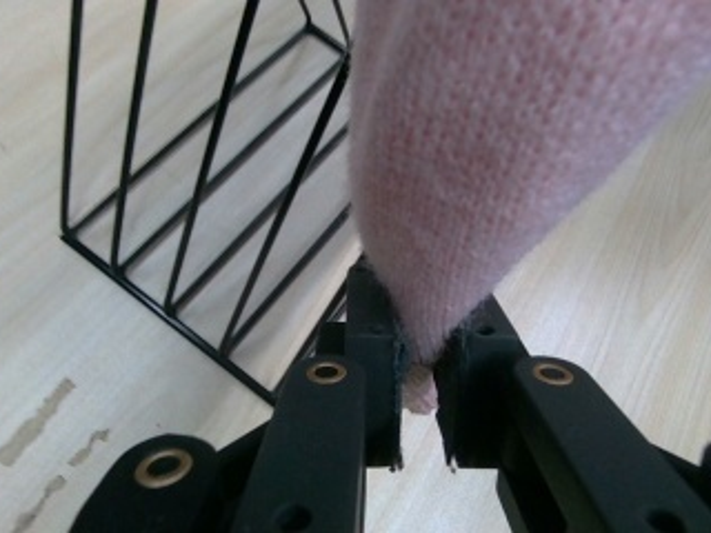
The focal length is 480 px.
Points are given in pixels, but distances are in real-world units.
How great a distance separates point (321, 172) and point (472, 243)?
0.686 ft

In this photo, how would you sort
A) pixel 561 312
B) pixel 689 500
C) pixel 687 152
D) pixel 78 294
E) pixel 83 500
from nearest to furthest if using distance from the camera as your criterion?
1. pixel 689 500
2. pixel 83 500
3. pixel 78 294
4. pixel 561 312
5. pixel 687 152

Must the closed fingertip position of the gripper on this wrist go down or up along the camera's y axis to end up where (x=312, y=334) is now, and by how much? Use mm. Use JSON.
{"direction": "down", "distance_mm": 26}

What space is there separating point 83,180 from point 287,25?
0.155m

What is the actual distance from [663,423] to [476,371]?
23.4cm

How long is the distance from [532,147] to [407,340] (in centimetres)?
4.4

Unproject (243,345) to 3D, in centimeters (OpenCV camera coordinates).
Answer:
(-5.3, 3.8, 23.2)

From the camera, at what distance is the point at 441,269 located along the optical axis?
7.7 centimetres

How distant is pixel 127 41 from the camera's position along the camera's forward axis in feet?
0.926

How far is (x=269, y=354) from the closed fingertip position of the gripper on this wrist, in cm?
13.5

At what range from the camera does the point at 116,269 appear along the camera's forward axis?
0.759 ft

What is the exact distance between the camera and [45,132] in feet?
0.838

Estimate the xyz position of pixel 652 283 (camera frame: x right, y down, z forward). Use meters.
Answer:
(0.177, 0.010, 0.282)

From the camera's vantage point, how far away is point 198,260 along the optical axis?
9.56 inches

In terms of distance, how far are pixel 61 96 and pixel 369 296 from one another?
25.5 centimetres

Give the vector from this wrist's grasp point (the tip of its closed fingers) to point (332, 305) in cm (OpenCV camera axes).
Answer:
(-2.4, 1.2, 13.2)

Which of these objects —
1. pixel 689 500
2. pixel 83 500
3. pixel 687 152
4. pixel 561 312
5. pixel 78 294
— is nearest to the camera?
pixel 689 500

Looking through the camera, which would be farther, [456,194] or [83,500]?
[83,500]

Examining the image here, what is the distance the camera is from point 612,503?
48 mm

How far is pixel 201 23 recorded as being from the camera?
0.968 ft

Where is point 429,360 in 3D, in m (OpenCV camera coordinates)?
(0.014, 0.018, 0.092)

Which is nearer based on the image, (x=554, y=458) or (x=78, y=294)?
(x=554, y=458)

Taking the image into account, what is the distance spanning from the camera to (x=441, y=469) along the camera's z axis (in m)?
0.226

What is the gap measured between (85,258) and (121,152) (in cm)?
6.2

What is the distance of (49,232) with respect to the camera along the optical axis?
0.237 metres

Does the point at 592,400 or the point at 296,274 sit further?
the point at 296,274

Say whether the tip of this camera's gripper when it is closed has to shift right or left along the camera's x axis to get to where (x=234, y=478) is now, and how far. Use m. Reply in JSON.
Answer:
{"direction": "left", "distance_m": 0.028}
